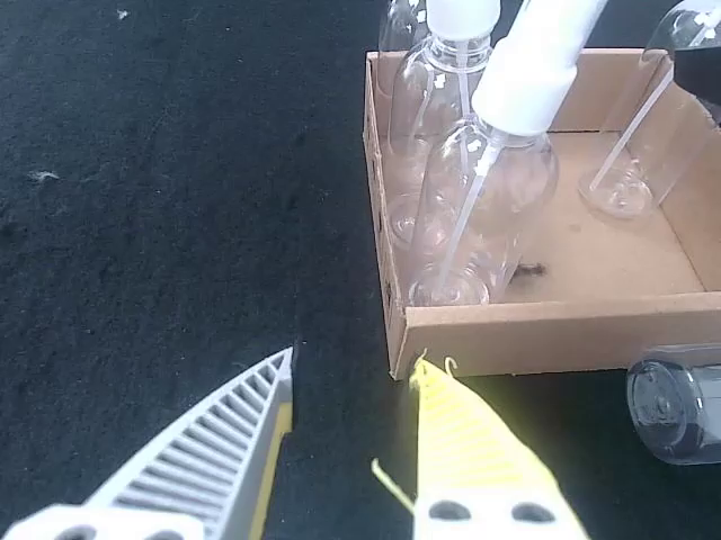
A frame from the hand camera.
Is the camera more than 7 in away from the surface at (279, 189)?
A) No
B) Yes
B

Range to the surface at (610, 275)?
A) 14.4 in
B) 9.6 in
B

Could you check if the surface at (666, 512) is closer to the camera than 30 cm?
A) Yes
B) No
A

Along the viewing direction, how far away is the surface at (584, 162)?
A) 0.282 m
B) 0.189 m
A

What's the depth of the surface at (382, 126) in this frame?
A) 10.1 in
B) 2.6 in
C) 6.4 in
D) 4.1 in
A

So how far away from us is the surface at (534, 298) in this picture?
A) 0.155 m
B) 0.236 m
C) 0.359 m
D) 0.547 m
B

